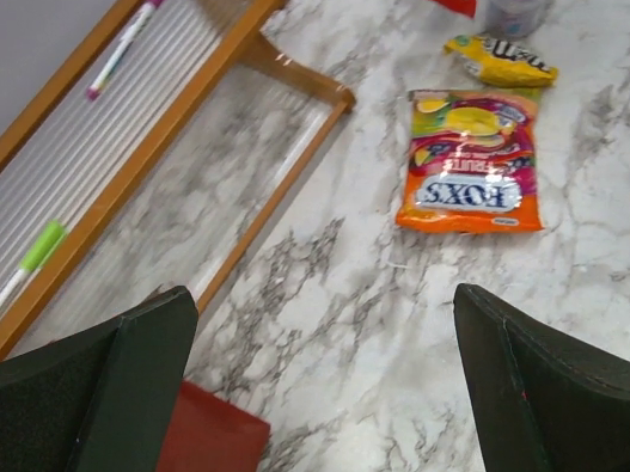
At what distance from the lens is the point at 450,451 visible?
15.43 inches

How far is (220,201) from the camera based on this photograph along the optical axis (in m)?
0.53

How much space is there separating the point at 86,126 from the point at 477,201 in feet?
1.15

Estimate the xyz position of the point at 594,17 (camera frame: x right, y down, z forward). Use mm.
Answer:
(305, -239, 488)

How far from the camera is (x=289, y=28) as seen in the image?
23.11 inches

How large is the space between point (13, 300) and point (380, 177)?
338mm

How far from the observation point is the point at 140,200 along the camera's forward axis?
21.86 inches

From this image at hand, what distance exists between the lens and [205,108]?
0.58 meters

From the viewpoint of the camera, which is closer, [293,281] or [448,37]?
[293,281]

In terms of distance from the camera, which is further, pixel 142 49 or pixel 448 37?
pixel 448 37

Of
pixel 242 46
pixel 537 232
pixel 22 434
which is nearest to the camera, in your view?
pixel 22 434

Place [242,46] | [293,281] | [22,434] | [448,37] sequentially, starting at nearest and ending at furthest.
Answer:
[22,434] < [242,46] < [293,281] < [448,37]

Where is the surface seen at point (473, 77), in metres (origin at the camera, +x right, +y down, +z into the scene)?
(0.174, -0.174, 0.500)

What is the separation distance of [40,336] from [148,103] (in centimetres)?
30.5

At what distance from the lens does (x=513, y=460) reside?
0.10 meters

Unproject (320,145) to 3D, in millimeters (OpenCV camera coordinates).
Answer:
(7, -100, 517)

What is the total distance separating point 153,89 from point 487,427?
1.229 feet

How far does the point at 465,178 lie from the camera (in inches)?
17.04

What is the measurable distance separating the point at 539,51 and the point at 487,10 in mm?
73

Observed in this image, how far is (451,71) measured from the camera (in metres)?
0.51

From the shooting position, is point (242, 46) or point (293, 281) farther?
point (293, 281)

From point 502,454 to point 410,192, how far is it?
36.7 centimetres

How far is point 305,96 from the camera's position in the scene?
54.6 cm
